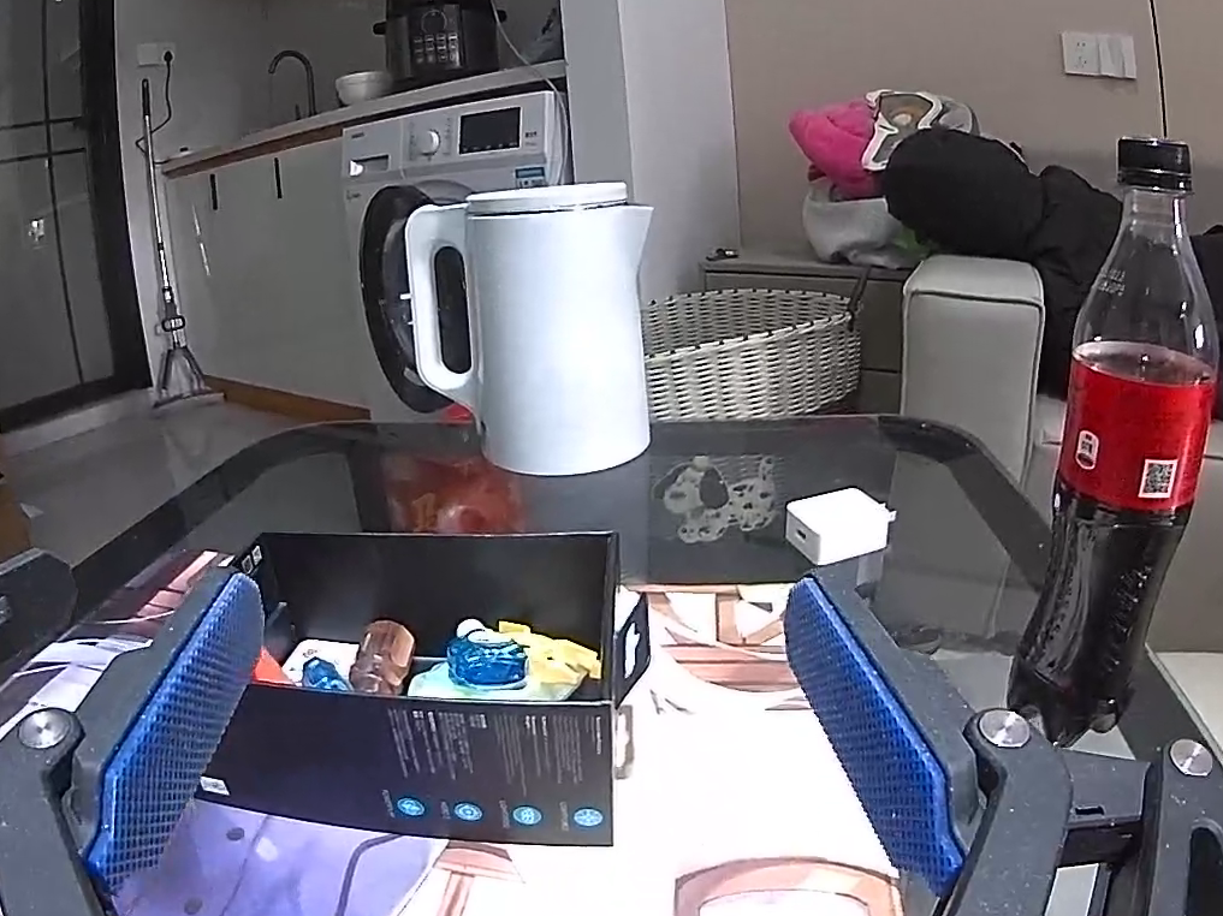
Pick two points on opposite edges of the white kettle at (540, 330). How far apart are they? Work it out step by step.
Physical span: about 19.9 cm
Edges: (413, 336), (642, 327)
Span in the image = sqrt((642 - 413)^2 + (336 - 327)^2) = 229 px
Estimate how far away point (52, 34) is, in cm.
202.6
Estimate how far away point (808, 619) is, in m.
0.11
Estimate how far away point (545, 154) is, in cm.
134.2
